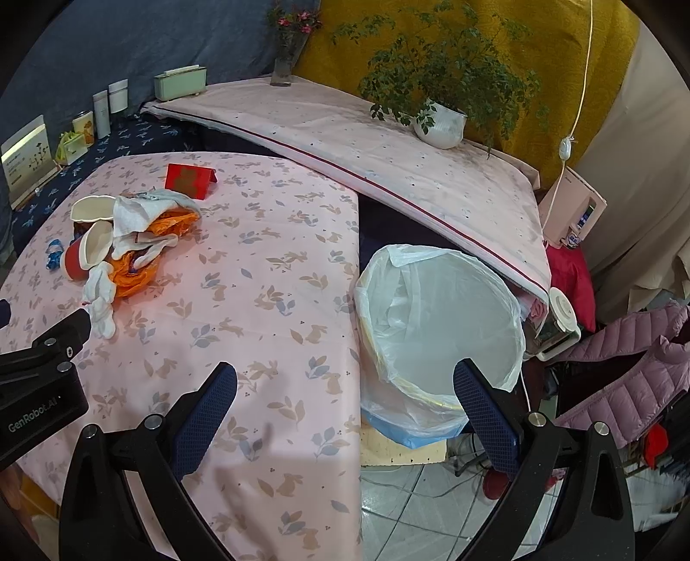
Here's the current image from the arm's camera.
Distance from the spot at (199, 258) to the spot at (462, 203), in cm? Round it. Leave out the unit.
49

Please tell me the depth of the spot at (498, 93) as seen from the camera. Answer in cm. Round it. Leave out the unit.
55

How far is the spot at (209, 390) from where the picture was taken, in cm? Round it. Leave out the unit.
8

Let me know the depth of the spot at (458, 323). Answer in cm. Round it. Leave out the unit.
45

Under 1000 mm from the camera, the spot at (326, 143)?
yep

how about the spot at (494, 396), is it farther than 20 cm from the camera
nope

